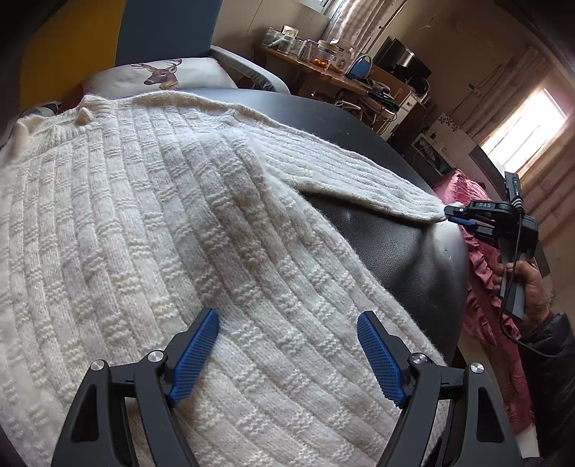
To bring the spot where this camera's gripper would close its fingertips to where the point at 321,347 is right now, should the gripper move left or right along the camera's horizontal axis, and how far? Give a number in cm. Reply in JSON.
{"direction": "right", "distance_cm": 2.2}

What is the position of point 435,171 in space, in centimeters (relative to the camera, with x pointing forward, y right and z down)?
(184.4, 158.1, -85.1)

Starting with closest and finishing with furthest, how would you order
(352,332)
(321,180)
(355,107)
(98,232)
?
(98,232) < (352,332) < (321,180) < (355,107)

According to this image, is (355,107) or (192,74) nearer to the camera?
(192,74)

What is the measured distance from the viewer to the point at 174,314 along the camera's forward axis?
10.6 cm

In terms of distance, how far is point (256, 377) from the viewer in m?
0.105

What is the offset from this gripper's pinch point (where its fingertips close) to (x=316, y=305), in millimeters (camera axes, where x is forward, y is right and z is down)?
(13, 20, 1)

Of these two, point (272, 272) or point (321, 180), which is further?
point (321, 180)

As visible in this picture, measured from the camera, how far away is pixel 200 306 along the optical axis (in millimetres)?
115

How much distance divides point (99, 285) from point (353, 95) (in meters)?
1.380

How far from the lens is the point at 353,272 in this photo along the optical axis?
170 mm

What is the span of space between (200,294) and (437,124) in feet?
9.020

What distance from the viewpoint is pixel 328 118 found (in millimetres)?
399

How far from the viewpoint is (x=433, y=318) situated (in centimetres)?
20.3

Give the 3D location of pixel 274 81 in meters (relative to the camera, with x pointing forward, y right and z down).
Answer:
(0.469, -0.033, -0.460)

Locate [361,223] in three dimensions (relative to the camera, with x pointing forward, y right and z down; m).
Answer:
(0.229, 0.081, -0.030)

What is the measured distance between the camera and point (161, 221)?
128 millimetres

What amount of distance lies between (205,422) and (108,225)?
12.7cm

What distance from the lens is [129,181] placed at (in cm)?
13.1

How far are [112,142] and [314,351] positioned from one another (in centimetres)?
23.9

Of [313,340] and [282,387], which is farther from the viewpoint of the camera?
[313,340]

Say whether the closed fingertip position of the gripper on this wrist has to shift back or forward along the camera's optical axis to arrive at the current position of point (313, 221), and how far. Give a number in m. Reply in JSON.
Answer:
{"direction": "forward", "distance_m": 0.044}

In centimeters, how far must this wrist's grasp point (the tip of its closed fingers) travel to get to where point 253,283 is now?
2.5

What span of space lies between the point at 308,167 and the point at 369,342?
0.191m

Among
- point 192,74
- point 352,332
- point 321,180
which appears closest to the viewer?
point 352,332

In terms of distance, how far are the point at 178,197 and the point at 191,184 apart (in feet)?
0.042

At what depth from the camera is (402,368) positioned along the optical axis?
0.068 meters
